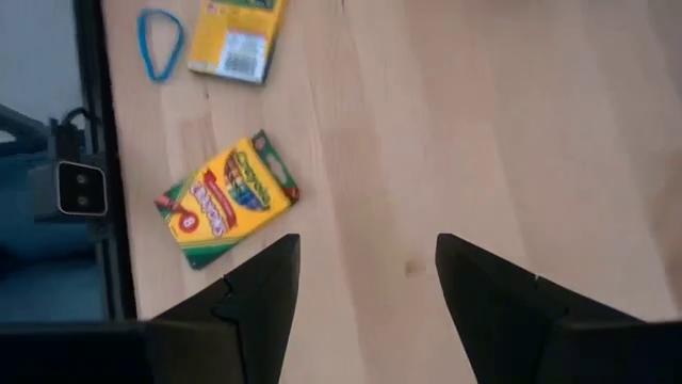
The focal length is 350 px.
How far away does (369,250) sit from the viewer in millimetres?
282

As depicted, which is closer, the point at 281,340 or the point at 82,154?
the point at 281,340

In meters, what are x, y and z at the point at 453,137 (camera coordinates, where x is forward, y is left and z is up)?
(0.284, -0.094, 0.043)

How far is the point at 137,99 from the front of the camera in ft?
1.057

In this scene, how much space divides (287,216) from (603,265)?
0.249 meters

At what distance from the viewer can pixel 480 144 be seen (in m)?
0.281

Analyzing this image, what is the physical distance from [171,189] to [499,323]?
28.7cm

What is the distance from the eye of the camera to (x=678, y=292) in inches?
9.93

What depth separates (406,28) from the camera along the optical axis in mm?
299

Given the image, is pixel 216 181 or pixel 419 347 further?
pixel 216 181

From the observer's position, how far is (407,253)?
278 millimetres

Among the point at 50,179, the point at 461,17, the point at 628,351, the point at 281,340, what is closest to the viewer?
the point at 628,351

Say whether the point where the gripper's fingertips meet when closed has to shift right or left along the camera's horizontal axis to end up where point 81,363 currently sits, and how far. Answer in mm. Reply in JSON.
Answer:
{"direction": "left", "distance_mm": 36}

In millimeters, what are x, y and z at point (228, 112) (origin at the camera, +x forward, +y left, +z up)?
(309, 98, 69)

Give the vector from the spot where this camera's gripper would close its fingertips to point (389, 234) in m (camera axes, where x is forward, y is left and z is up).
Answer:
(0.172, -0.031, -0.017)

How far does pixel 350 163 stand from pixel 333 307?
0.389 feet

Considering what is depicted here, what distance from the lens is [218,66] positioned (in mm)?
303

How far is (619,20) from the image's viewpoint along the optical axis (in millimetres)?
279

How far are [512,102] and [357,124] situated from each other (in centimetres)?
12.7

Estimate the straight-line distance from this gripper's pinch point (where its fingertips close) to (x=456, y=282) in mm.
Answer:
28

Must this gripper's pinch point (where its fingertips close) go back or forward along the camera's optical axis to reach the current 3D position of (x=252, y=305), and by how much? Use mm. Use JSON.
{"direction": "back", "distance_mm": 44}

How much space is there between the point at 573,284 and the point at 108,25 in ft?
1.550

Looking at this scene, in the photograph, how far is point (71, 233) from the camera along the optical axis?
1.196 feet

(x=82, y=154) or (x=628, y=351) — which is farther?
(x=82, y=154)

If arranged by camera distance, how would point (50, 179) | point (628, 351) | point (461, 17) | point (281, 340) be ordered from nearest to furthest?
point (628, 351), point (281, 340), point (50, 179), point (461, 17)

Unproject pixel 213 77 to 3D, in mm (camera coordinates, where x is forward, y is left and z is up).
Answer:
(315, 114, 102)

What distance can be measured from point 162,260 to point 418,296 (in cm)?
22.0
